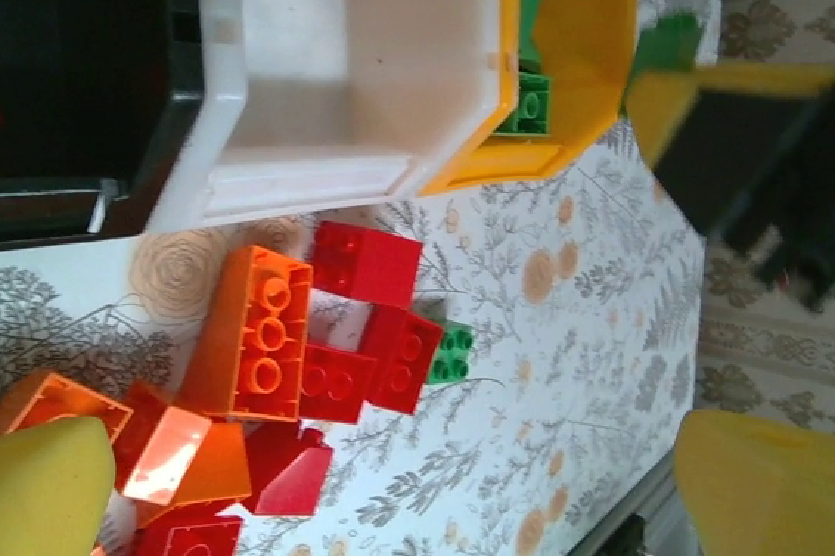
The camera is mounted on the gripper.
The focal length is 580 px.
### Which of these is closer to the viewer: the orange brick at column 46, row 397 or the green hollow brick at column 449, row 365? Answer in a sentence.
Of the green hollow brick at column 449, row 365 and the orange brick at column 46, row 397, the one nearer the lens is the orange brick.

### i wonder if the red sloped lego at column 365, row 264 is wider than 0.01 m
Yes

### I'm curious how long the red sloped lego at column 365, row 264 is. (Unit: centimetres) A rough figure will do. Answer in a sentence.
Judging from the image, the red sloped lego at column 365, row 264 is about 5 cm long.

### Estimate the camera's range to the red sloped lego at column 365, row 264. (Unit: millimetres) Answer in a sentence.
From the viewpoint of this photo, the red sloped lego at column 365, row 264 is 246 mm away.

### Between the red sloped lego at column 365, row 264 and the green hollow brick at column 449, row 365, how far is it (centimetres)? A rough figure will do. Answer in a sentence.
The distance of the green hollow brick at column 449, row 365 from the red sloped lego at column 365, row 264 is about 10 cm.

